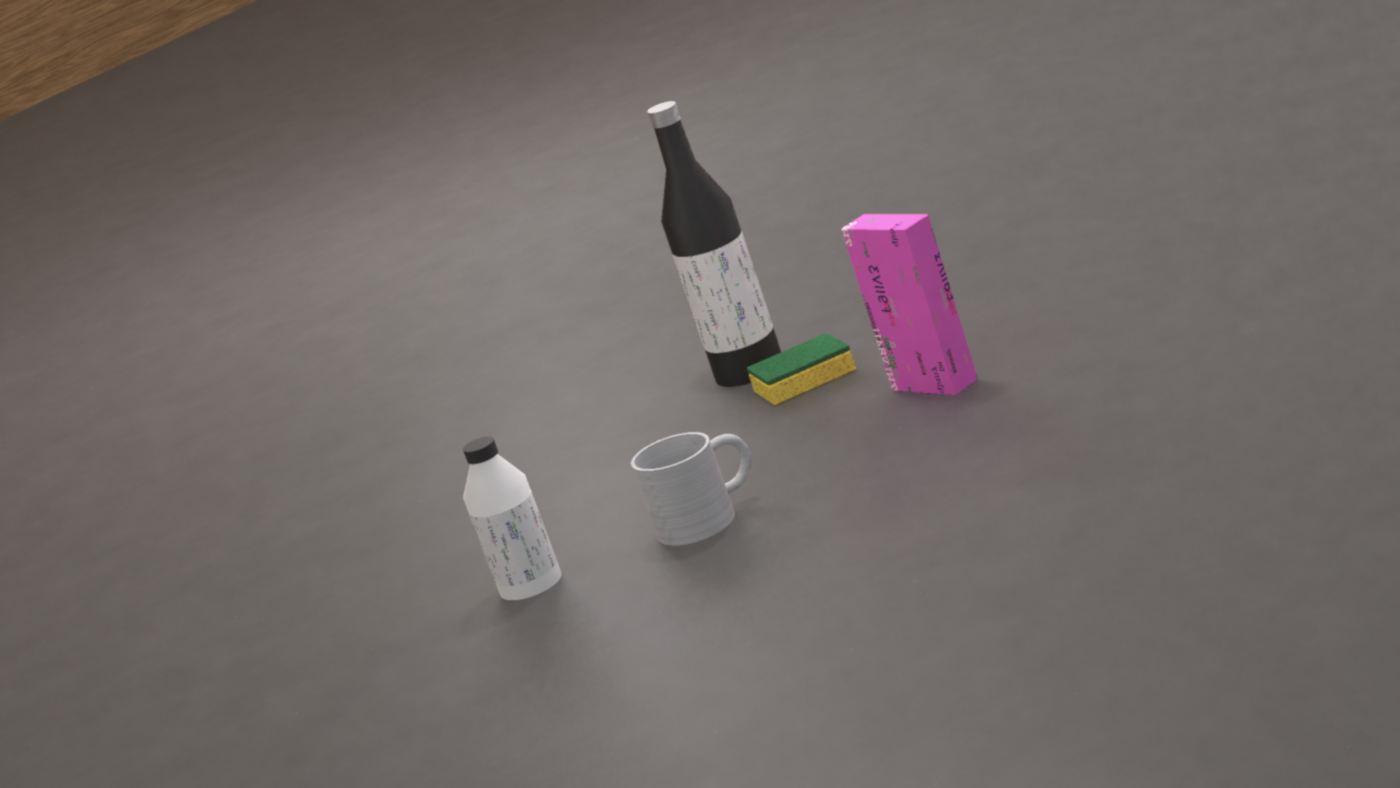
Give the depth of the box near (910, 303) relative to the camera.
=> Looks like 2.60 m.
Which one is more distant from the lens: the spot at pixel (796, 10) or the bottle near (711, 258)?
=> The spot at pixel (796, 10) is deeper.
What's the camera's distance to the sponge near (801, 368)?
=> 2.74 m from the camera.
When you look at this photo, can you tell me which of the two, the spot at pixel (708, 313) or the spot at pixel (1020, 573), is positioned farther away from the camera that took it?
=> The spot at pixel (708, 313) is further away.
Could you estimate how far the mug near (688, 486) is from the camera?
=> About 2.47 m.
